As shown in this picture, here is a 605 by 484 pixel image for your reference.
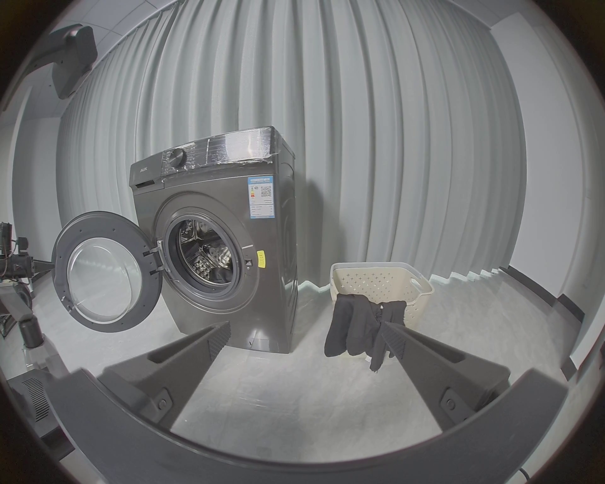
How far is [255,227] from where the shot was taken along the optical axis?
446 millimetres

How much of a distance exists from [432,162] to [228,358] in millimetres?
1613

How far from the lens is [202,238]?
0.819 metres

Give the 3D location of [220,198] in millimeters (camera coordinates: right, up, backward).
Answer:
(-234, 120, -425)

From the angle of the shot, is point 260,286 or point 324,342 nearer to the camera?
point 260,286

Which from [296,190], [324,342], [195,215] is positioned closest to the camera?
[195,215]

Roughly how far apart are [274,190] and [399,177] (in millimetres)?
825

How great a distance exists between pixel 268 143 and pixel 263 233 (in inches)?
9.32

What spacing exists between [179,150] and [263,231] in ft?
1.185

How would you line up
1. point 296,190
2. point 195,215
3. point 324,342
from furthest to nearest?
point 296,190 > point 324,342 > point 195,215

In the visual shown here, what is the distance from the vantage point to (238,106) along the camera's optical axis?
0.807 metres

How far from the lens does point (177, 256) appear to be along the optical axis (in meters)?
0.566

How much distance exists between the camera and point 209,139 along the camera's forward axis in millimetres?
373

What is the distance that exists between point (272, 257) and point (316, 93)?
3.118 ft

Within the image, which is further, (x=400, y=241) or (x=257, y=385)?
(x=400, y=241)

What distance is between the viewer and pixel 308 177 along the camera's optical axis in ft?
3.101

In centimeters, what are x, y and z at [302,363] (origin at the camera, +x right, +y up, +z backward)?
(0.1, -52.5, -60.1)

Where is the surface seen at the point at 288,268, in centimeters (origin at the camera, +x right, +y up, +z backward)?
(-5.3, -10.3, -61.2)

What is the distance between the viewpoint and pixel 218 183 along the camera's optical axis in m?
0.409

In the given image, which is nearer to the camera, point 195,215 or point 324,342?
point 195,215

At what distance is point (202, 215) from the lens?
45.4cm

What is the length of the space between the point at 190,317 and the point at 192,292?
0.535 ft

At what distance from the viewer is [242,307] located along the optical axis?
553mm
